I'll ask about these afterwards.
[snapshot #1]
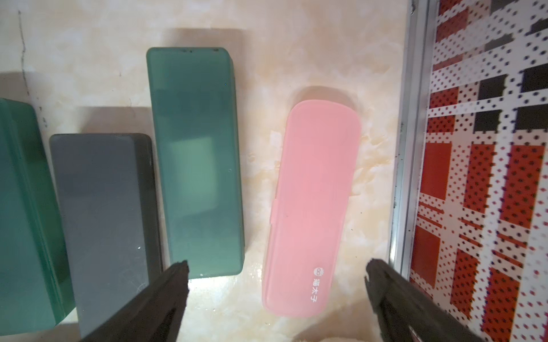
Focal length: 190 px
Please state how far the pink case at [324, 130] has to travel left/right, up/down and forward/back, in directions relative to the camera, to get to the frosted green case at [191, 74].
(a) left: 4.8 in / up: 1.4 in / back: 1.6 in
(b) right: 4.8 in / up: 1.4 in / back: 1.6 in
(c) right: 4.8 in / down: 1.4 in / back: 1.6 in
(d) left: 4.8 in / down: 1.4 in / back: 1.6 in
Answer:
a
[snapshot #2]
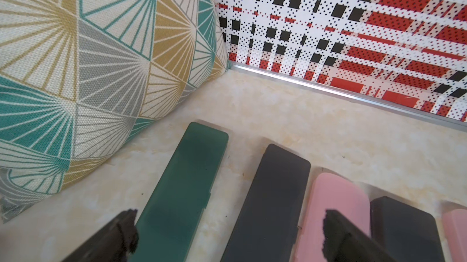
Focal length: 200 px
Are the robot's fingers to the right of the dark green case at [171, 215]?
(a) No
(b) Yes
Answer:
b
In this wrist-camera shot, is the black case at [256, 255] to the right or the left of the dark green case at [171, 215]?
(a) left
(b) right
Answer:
b
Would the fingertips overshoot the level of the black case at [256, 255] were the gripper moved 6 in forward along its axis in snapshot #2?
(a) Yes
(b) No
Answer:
a
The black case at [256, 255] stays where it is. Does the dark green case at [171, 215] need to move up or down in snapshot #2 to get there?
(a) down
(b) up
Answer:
a
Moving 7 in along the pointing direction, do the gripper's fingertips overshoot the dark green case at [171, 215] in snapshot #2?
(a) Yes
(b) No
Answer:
a
